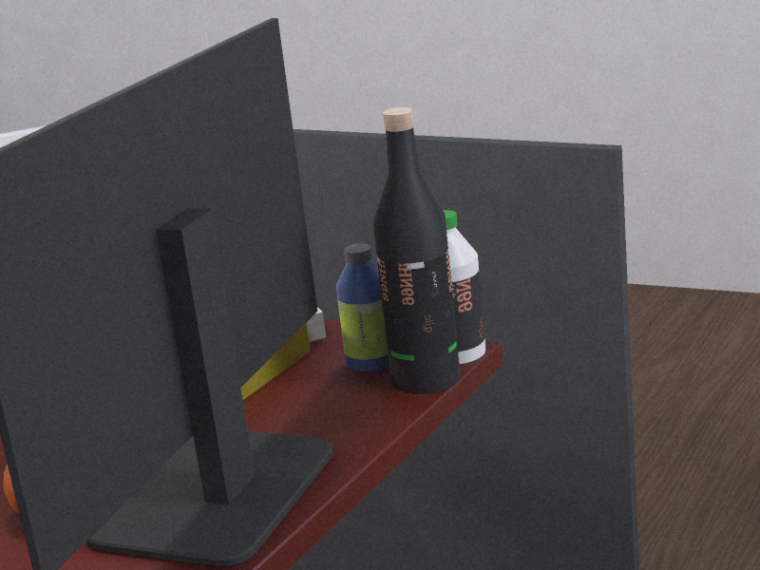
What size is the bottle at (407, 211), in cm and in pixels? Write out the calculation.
Real span ≈ 30.6 cm
Opposite edges: (396, 107), (428, 392)
Span in pixels = √((428 − 396)² + (392 − 107)²) = 287 px
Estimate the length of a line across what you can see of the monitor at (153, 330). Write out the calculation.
Real span ≈ 41.1 cm
Opposite edges: (128, 87), (178, 561)
Span in pixels = √((178 − 128)² + (561 − 87)²) = 477 px
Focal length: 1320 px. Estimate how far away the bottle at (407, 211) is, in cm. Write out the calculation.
Depth = focal length × real span / span in pixels = 1320 × 30.6 / 287 = 140.7 cm
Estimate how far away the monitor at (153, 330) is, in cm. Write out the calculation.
Depth = focal length × real span / span in pixels = 1320 × 41.1 / 477 = 113.7 cm
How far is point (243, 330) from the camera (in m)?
1.29
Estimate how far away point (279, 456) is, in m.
1.29
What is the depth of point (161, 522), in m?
1.20
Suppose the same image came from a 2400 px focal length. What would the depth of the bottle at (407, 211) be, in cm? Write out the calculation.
Depth = focal length × real span / span in pixels = 2400 × 30.6 / 287 = 255.9 cm
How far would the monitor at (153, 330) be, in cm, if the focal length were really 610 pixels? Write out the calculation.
Depth = focal length × real span / span in pixels = 610 × 41.1 / 477 = 52.6 cm
